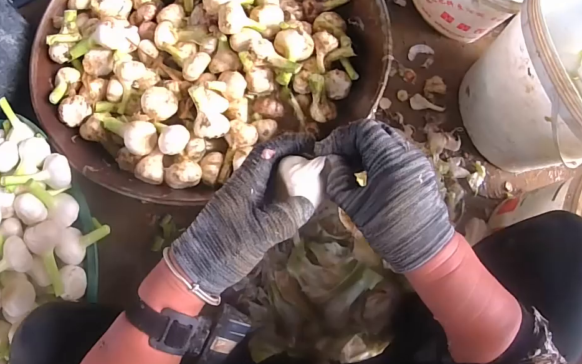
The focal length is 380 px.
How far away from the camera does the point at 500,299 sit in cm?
28.3

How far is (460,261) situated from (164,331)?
246mm

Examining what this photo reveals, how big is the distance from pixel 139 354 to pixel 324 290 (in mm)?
359

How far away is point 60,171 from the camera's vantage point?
0.517 meters

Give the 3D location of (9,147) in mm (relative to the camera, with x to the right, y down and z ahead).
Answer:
(-449, -75, 502)

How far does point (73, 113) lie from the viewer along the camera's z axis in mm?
576

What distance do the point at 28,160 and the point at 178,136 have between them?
248mm

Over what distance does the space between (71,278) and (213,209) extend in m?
0.370

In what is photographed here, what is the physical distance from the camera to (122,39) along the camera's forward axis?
1.945 feet

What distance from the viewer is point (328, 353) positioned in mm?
602

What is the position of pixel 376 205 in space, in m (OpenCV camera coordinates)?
(0.065, 0.016, 0.285)

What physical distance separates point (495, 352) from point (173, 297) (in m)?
0.277

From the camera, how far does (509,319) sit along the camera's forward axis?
27.7cm

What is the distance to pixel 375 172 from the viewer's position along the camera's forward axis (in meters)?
0.289

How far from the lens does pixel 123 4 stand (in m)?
0.640

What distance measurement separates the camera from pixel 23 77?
2.101 ft

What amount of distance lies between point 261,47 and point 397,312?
473mm

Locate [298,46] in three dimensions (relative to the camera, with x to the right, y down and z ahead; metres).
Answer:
(0.020, -0.230, 0.629)
